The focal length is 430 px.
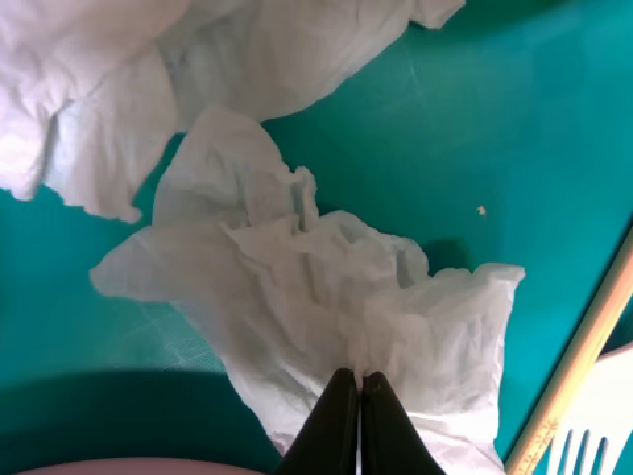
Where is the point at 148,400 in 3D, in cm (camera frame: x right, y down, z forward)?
(-4.2, 4.1, 11.3)

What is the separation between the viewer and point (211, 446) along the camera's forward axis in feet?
0.391

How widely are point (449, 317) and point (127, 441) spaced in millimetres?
89

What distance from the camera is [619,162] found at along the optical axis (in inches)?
3.85

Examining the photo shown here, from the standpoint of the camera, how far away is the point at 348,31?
0.263 feet

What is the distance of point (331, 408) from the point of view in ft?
0.240

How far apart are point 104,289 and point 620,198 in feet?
0.414

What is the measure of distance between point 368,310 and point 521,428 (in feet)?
0.238

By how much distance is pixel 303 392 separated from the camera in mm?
100

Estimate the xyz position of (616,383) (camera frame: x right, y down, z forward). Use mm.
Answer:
(86, 42, 113)

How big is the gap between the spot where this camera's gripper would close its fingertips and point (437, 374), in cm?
2.1

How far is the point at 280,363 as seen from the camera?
0.324 feet

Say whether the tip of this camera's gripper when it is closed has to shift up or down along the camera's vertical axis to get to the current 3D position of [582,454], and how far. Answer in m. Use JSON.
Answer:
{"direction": "down", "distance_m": 0.033}

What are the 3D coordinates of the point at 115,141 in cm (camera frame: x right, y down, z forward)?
(-3.2, -1.5, 7.2)

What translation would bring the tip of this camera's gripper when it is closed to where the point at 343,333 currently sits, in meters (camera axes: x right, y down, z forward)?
(-0.003, -0.012, 0.002)

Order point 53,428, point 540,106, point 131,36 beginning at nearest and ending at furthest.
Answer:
point 131,36 → point 540,106 → point 53,428

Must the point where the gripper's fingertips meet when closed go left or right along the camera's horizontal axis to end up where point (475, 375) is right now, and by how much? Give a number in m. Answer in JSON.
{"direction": "right", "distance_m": 0.031}

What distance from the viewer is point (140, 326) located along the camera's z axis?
0.105m

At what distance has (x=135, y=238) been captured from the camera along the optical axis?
0.094 metres

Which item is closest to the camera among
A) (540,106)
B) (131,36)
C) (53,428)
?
(131,36)

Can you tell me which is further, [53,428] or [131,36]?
[53,428]

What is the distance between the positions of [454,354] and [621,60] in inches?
3.05

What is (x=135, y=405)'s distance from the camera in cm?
11.3

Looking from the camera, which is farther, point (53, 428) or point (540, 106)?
point (53, 428)

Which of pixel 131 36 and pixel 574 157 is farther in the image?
pixel 574 157

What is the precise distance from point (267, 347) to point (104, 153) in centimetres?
5.1

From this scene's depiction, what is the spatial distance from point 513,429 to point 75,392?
122 mm
